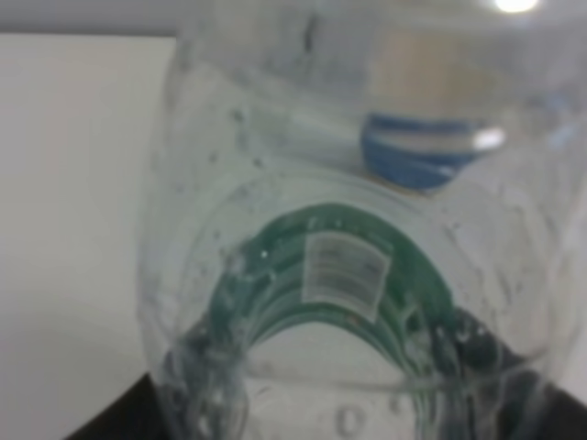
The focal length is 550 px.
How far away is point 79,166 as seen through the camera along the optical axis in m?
0.296

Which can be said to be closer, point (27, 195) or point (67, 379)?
point (67, 379)

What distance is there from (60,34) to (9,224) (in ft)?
0.544

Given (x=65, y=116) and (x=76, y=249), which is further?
(x=65, y=116)

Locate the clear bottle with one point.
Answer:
(349, 230)

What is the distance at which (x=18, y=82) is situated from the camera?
1.099 feet

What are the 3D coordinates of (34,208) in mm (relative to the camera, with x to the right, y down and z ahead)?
(-129, -7, 274)

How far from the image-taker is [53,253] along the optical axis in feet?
0.845

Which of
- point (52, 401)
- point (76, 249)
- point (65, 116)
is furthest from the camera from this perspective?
point (65, 116)

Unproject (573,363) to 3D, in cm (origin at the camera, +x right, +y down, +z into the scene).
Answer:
(12.4, 6.3, 25.4)

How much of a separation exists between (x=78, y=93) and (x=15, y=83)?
1.48 inches

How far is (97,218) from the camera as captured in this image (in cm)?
27.4

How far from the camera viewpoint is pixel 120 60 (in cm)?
36.0

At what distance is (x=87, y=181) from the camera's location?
0.950 feet

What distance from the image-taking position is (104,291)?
248 millimetres

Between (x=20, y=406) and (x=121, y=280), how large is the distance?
0.065 meters

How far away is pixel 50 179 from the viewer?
0.944 ft

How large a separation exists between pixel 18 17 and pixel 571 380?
15.16 inches
